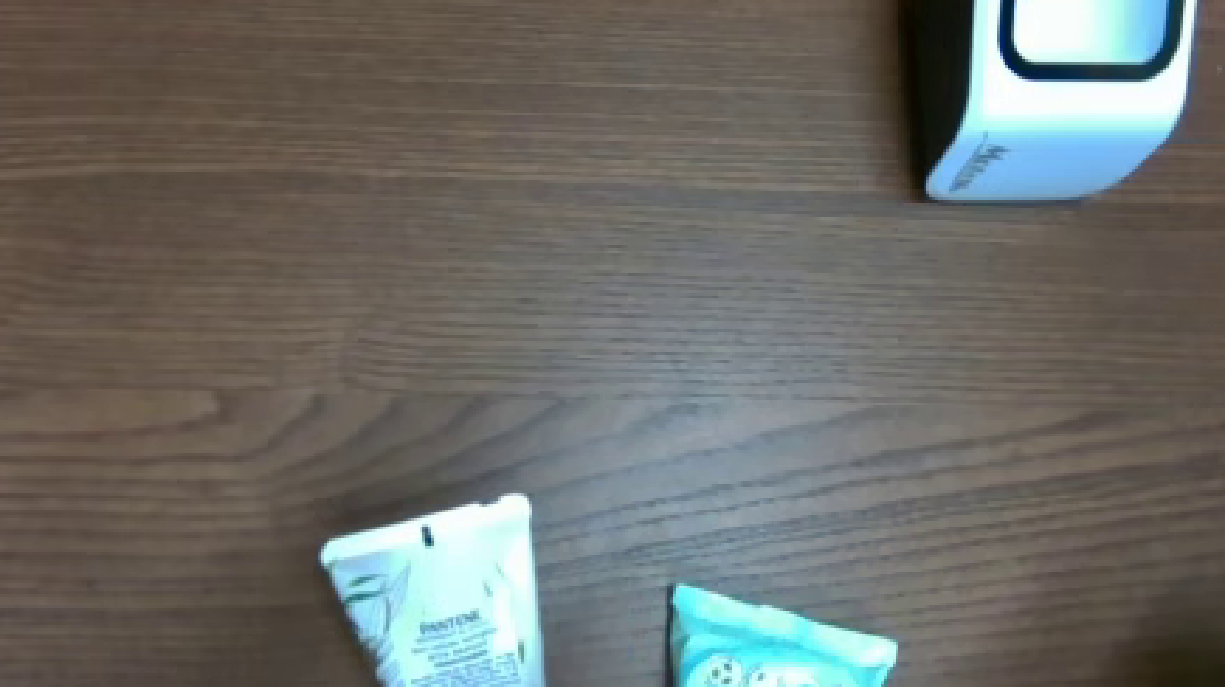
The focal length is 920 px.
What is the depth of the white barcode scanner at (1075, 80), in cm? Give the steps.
Actual size ≈ 10.1 cm
Endpoints: (916, 80), (1186, 80)
Apparent size = 1186 - 916 = 270 px
Depth = focal length × actual size / apparent size = 920 × 10.1 / 270 = 34.4 cm
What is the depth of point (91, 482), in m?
0.343
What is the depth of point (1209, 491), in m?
0.397
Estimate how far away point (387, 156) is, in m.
0.370
